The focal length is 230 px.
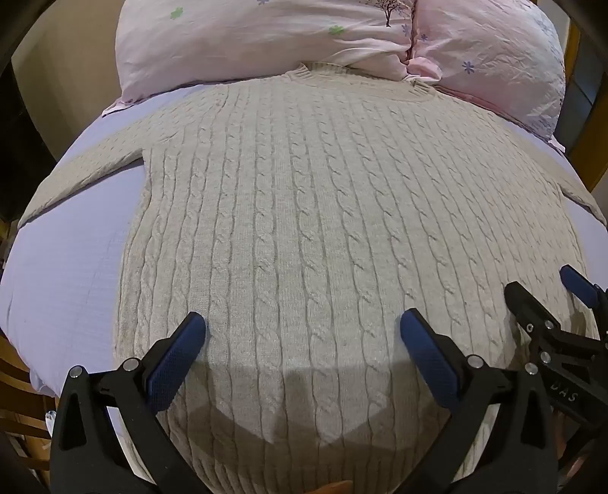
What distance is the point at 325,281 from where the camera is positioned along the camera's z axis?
4.42 inches

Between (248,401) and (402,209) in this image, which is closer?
(248,401)

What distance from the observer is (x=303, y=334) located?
98 millimetres

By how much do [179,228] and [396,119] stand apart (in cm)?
21.3

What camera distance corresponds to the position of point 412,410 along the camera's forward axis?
3.06 inches

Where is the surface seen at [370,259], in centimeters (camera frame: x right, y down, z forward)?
(3.5, 0.7, 11.8)

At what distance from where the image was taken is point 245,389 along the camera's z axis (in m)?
0.084

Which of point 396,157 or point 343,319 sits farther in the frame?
point 396,157

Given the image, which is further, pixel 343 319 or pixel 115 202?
pixel 115 202

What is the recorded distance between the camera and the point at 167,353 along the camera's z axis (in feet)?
0.218

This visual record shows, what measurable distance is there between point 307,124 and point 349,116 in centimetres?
4.3

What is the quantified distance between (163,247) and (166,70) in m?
0.297

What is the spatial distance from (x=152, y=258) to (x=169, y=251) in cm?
1.1

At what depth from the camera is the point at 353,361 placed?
0.092 meters

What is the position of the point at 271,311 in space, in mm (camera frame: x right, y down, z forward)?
(-14, 29, 103)

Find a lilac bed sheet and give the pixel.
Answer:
[68, 273]

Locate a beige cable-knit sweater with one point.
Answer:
(304, 212)

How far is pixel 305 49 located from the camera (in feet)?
0.738

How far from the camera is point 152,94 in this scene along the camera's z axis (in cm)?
25.1
